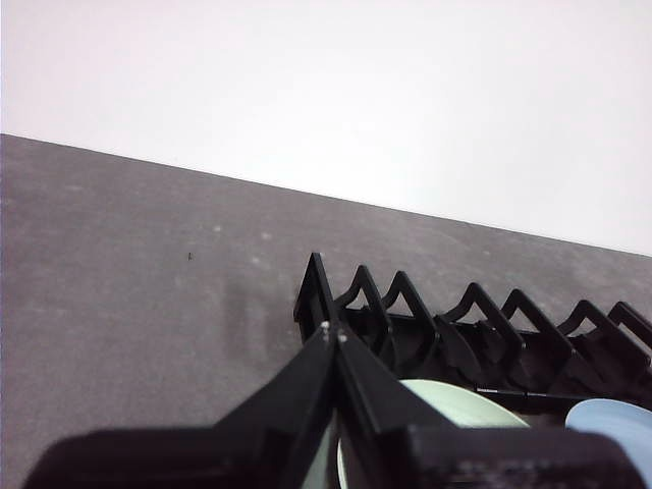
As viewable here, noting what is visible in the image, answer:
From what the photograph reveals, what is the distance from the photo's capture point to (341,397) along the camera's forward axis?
10.6cm

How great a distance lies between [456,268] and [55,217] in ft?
1.739

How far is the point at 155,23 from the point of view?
66.8cm

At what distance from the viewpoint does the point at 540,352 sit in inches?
19.13

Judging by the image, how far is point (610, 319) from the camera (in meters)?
0.563

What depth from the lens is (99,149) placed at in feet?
2.406

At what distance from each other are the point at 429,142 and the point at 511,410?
0.512 m

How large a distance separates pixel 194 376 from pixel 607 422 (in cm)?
38.8

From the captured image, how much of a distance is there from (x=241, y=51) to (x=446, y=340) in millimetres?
519

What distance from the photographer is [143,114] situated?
0.720 m

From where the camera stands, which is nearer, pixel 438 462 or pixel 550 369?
pixel 438 462

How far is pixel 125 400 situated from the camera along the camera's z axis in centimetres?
34.3

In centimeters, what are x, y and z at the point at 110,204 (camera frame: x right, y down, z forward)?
(-28.8, -5.3, 60.0)

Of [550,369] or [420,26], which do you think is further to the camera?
[420,26]

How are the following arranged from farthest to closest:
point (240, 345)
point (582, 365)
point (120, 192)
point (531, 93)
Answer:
point (531, 93), point (120, 192), point (582, 365), point (240, 345)

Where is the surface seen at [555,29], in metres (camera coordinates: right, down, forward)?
(0.368, -0.359, 0.771)

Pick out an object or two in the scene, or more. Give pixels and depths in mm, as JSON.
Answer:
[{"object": "green plate", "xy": [458, 406], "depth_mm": 407}]

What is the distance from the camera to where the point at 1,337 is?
36.4cm
